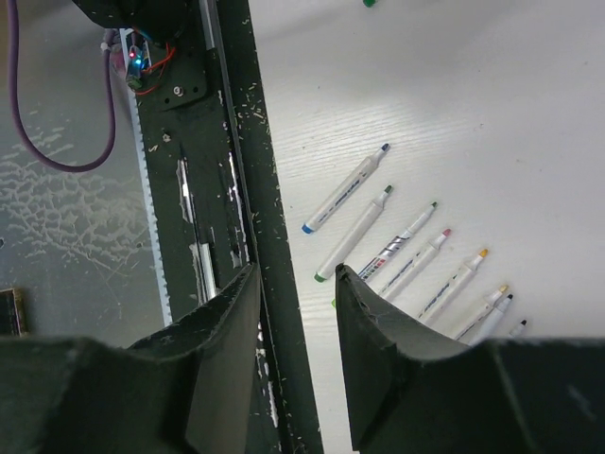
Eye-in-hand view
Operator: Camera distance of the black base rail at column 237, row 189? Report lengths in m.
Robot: ~0.392 meters
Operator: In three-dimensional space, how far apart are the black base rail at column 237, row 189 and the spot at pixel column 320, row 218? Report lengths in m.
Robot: ~0.099 meters
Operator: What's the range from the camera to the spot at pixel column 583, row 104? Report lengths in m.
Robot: ~0.278 meters
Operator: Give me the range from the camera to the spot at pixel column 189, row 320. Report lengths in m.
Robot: ~0.090 meters
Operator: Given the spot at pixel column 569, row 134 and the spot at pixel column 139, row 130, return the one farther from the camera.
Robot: the spot at pixel column 139, row 130
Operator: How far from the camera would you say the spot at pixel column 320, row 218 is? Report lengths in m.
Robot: ~0.355 meters
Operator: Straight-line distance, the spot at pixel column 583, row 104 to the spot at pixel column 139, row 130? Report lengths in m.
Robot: ~0.438 meters
